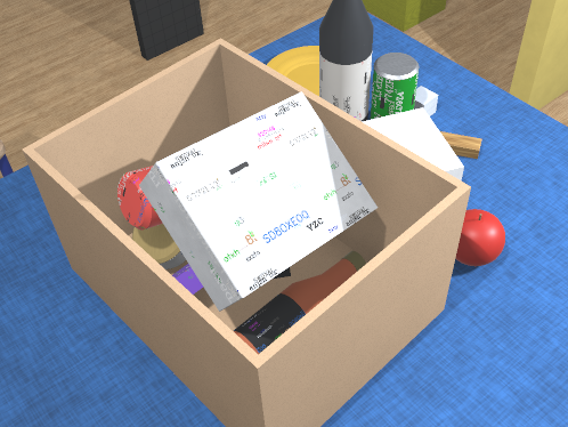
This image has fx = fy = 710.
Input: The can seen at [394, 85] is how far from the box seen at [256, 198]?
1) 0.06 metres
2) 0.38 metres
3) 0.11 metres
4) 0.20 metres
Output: 2
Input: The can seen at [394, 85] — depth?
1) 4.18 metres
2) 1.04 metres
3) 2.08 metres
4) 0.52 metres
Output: 2
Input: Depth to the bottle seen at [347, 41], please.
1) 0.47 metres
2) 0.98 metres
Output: 2
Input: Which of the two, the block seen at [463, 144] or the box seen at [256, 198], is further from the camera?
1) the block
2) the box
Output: 1
